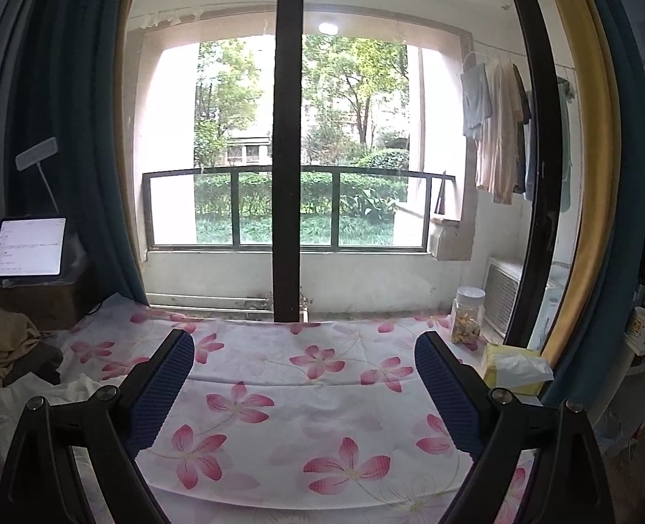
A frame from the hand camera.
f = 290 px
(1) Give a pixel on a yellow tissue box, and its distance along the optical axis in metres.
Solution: (514, 369), 0.37 metres
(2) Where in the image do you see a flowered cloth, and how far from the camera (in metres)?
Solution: (307, 395), 0.43 metres
